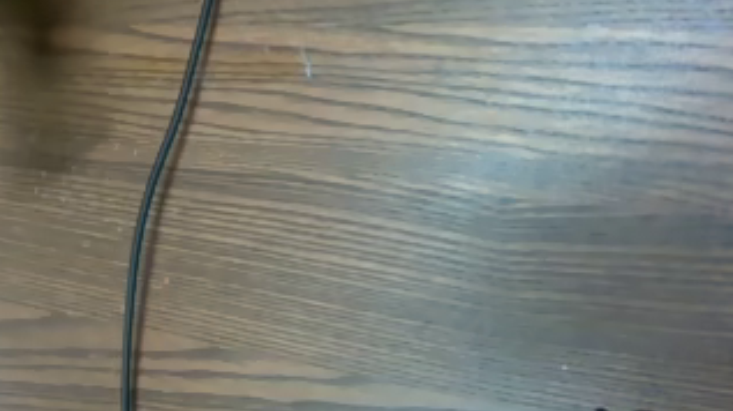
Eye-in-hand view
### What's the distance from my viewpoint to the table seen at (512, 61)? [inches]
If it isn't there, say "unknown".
12.8

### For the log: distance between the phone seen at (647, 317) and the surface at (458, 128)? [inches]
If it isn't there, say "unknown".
unknown

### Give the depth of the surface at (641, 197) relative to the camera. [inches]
12.5

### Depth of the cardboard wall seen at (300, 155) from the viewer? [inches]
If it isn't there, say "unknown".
unknown

